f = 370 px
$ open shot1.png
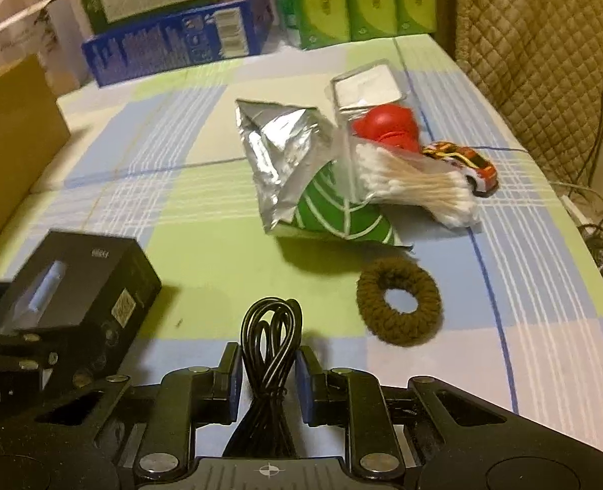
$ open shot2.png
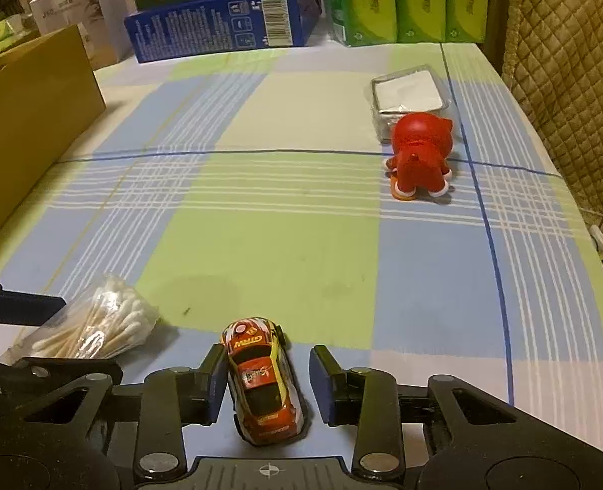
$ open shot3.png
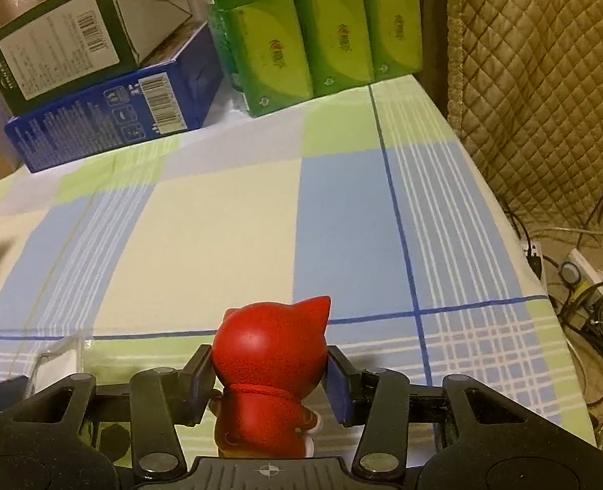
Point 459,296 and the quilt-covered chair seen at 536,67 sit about 47.4 cm from each other.
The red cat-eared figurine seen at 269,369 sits 11.3 cm from the camera.
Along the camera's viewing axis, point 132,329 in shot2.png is 17.3 cm out.
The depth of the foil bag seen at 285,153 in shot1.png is 25.9 cm.
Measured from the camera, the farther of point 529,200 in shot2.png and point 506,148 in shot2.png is point 506,148 in shot2.png.
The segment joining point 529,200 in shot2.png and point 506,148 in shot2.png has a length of 7.2 cm.
